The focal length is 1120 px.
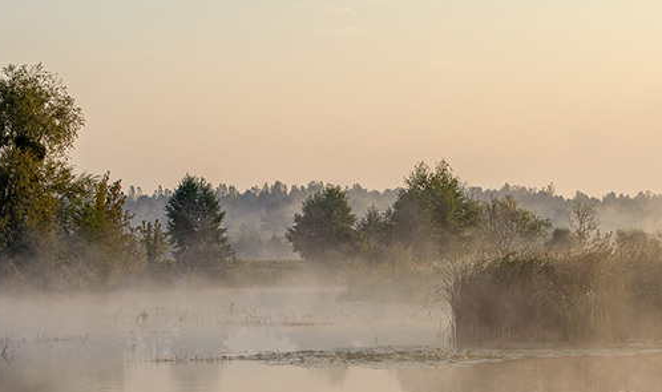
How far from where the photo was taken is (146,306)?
107 ft

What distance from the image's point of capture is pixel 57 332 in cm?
2485

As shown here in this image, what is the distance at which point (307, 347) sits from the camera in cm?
1980

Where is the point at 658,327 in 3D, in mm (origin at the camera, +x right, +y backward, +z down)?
(5797, -19393, 2330)

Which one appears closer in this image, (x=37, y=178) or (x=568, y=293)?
(x=568, y=293)

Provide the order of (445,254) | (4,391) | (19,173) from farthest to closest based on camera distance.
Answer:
1. (445,254)
2. (19,173)
3. (4,391)

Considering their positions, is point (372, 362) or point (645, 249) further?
point (645, 249)

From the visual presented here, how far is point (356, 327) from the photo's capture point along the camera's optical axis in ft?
80.8

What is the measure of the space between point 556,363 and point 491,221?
3082cm

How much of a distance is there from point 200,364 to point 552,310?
589cm

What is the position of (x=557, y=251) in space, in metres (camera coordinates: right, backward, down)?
(4.11, -20.13, 1.01)

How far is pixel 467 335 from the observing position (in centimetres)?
1907

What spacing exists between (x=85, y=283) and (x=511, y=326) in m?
20.1

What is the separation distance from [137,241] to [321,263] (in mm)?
18126

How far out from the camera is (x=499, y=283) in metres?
19.0

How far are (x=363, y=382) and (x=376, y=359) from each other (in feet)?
8.23

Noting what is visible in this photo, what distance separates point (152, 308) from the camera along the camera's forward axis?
3155 cm

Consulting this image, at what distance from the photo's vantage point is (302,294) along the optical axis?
1641 inches

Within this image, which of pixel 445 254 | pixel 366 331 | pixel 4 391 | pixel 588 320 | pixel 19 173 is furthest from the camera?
pixel 445 254

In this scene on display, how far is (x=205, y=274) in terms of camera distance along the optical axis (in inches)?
1946

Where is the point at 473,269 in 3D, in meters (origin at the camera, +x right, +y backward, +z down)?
(2.48, -19.37, 1.27)

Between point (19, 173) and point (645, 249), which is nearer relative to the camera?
point (645, 249)

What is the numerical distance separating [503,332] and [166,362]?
5555 mm
